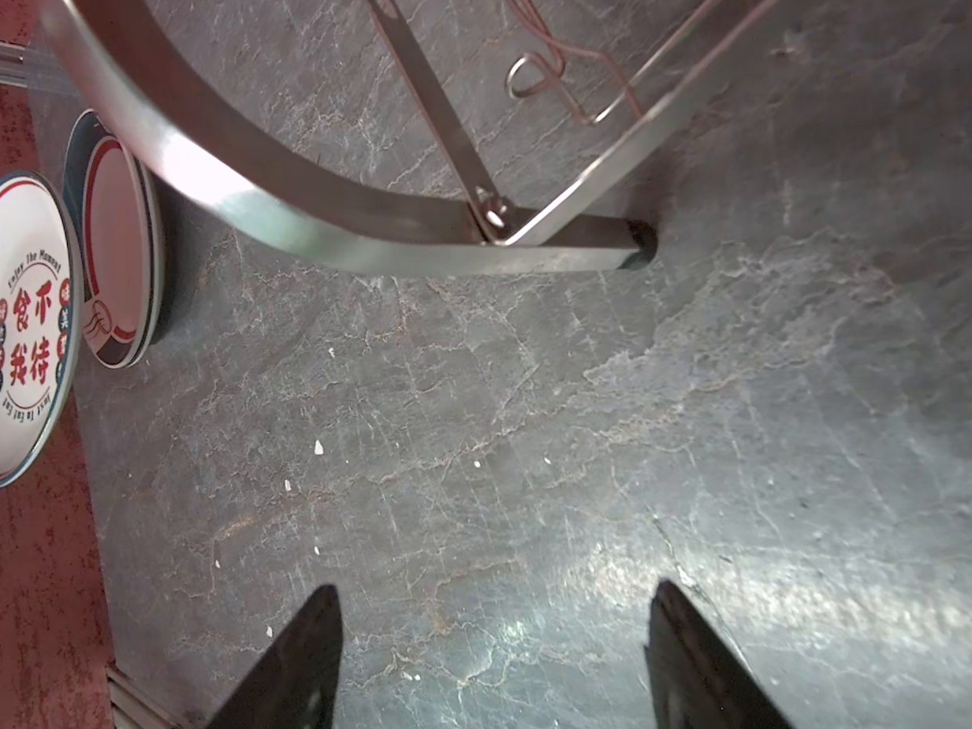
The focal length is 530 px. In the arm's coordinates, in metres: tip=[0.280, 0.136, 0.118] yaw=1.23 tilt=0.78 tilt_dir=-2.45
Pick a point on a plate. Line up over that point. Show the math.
Plate: at (10, 295)
Going straight down, the gripper lands at: (700, 461)
Gap right in the image ≈ -0.448 m
Gap up in the image ≈ 0.039 m
Image right, in the arm's axes = (cos(yaw), sin(yaw)) = (cos(1.23), sin(1.23)) = (0.334, 0.942)
Image up, in the arm's axes = (-sin(yaw), cos(yaw)) = (-0.942, 0.334)
Move = gap right * image right + gap up * image up = -0.448 * (0.334, 0.942) + 0.039 * (-0.942, 0.334) = (-0.186, -0.409) m
New position = tip + move = (0.280, 0.136) + (-0.186, -0.409) = (0.094, -0.273) m
Length of the move = sqrt((-0.186)^2 + (-0.409)^2) = 0.449 m
Lined up already (within 0.02 m)? 0.449 >= 0.02, so no
